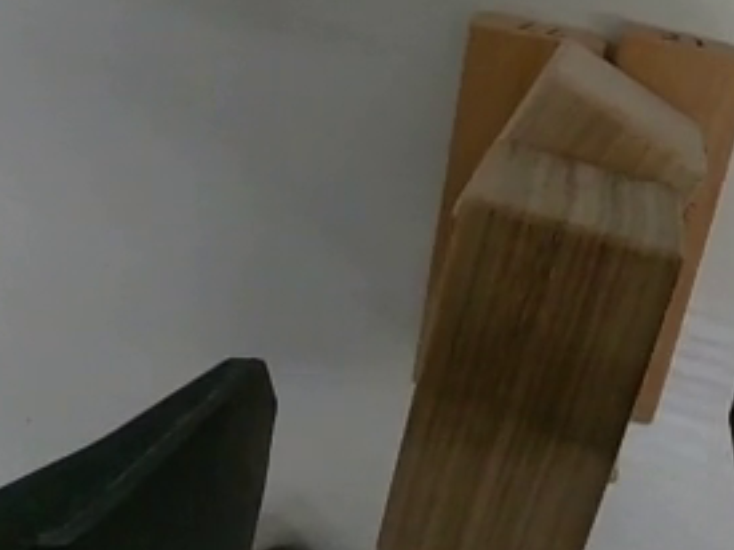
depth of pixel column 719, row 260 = 20.3 centimetres
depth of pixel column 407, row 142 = 21.1 centimetres
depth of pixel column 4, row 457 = 26.6 centimetres
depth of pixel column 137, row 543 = 10.2 centimetres
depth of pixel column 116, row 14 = 21.7 centimetres
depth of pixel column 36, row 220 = 23.9 centimetres
